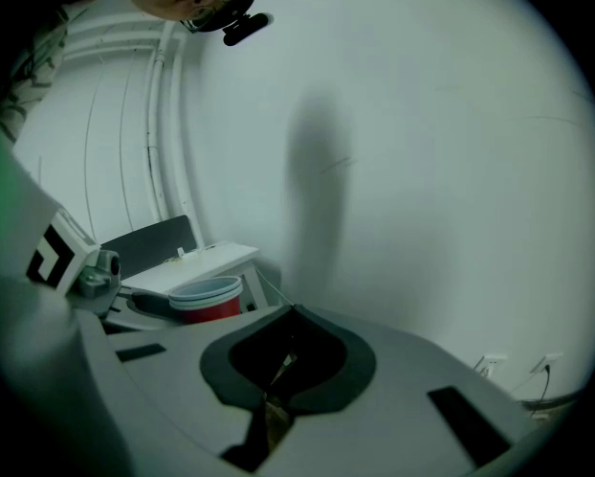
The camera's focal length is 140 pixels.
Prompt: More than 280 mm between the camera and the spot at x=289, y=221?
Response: Yes.

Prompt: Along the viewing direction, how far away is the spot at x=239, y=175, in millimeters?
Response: 705 mm.

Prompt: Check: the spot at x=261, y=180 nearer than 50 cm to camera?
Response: No.

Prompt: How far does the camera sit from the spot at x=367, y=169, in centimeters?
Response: 29.6 cm.

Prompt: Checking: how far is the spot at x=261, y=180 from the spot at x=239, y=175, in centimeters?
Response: 20.6 cm.

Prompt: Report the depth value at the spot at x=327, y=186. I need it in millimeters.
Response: 389 mm.

